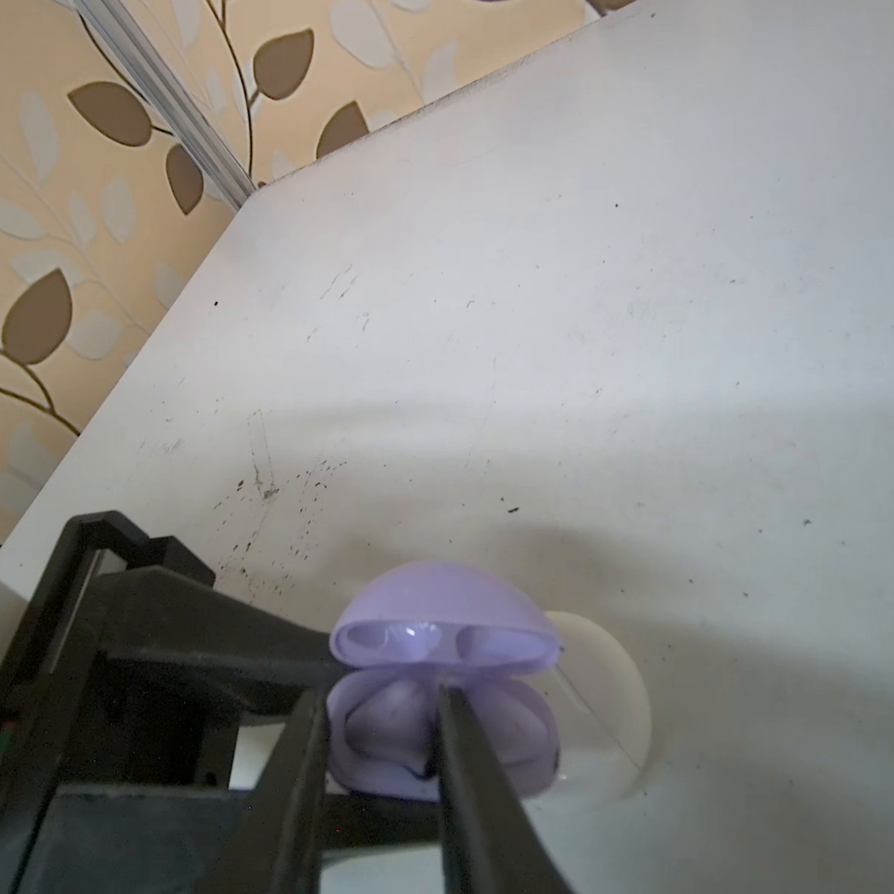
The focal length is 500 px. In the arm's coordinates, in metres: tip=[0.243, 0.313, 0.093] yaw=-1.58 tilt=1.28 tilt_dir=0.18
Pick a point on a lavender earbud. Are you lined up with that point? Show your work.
Lavender earbud: pixel (384, 717)
Where the gripper would land if it went straight down: (407, 739)
Offset right in the image ≈ -0.004 m
Offset up in the image ≈ 0.004 m
Image right, in the arm's axes = (cos(yaw), sin(yaw)) = (cos(-1.58), sin(-1.58)) = (-0.009, -1.000)
Image up, in the arm's axes = (-sin(yaw), cos(yaw)) = (1.000, -0.009)
Move = offset right · image right + offset up · image up = -0.004 · (-0.009, -1.000) + 0.004 · (1.000, -0.009) = (0.004, 0.004) m
New position = tip + move = (0.243, 0.313) + (0.004, 0.004) = (0.247, 0.317) m
Distance to move = √(0.004² + 0.004²) = 0.006 m
Lined up (within 0.02 m)? 0.006 < 0.02, so yes
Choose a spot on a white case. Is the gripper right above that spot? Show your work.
White case: pixel (608, 698)
Where the gripper would land if it went straight down: (407, 739)
Offset right in the image ≈ 0.029 m
Offset up in the image ≈ 0.024 m
Image right, in the arm's axes = (cos(yaw), sin(yaw)) = (cos(-1.58), sin(-1.58)) = (-0.009, -1.000)
Image up, in the arm's axes = (-sin(yaw), cos(yaw)) = (1.000, -0.009)
Move = offset right · image right + offset up · image up = 0.029 · (-0.009, -1.000) + 0.024 · (1.000, -0.009) = (0.024, -0.029) m
New position = tip + move = (0.243, 0.313) + (0.024, -0.029) = (0.267, 0.284) m
Distance to move = √(0.024² + (-0.029)²) = 0.038 m
Lined up (within 0.02 m)? 0.038 ≥ 0.02, so no
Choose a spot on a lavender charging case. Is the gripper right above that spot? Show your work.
Lavender charging case: pixel (507, 735)
Where the gripper would land if it went straight down: (407, 739)
Offset right in the image ≈ 0.018 m
Offset up in the image ≈ 0.001 m
Image right, in the arm's axes = (cos(yaw), sin(yaw)) = (cos(-1.58), sin(-1.58)) = (-0.009, -1.000)
Image up, in the arm's axes = (-sin(yaw), cos(yaw)) = (1.000, -0.009)
Move = offset right · image right + offset up · image up = 0.018 · (-0.009, -1.000) + 0.001 · (1.000, -0.009) = (0.001, -0.018) m
New position = tip + move = (0.243, 0.313) + (0.001, -0.018) = (0.244, 0.295) m
Distance to move = √(0.001² + (-0.018)²) = 0.018 m
Lined up (within 0.02 m)? 0.018 < 0.02, so yes
